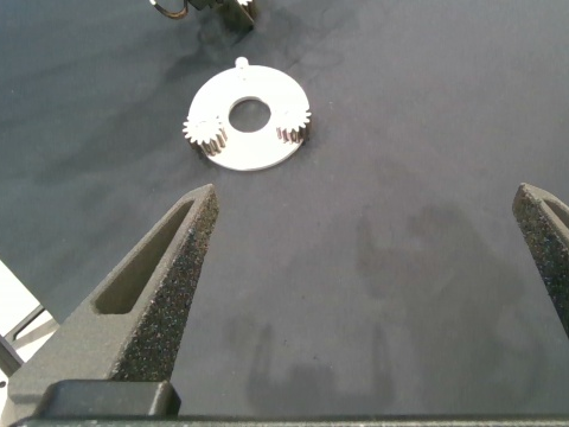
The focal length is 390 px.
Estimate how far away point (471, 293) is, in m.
0.385
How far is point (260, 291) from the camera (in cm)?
38.3
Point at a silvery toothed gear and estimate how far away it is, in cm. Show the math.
Location: (242, 150)
Endpoints: (195, 97), (305, 138)
Size in the image = sqrt((305 - 195)^2 + (138 - 97)^2) = 117 px
Real size: about 13.9 cm
Depth = focal length * real size / size in the image = 390 * 13.9 / 117 = 46.3 cm
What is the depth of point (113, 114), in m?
0.451
